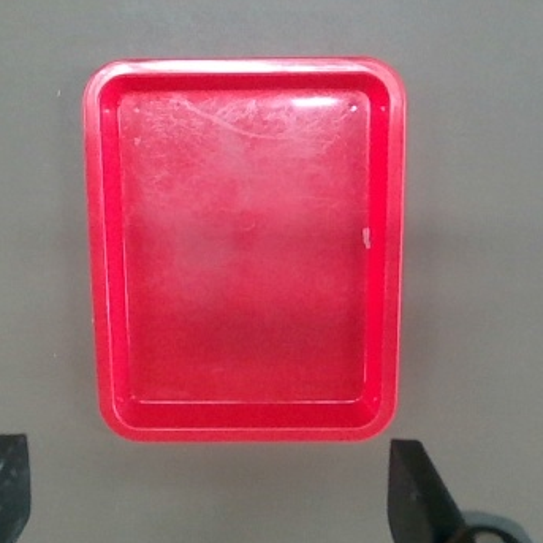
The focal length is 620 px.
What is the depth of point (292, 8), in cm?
52.3
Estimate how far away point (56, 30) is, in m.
0.53
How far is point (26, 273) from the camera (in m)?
0.56
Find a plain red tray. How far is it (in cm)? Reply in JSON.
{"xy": [246, 178], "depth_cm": 54.3}
